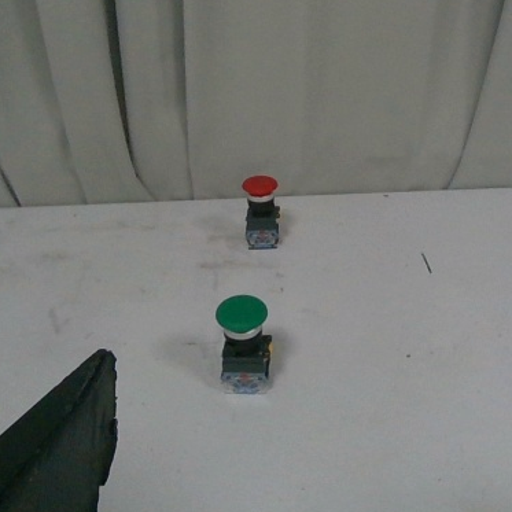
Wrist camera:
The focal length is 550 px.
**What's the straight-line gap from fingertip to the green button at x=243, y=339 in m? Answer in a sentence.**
Measured from the fingertips, the green button at x=243, y=339 is 0.302 m away.

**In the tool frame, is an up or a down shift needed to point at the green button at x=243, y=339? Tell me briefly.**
It's down.

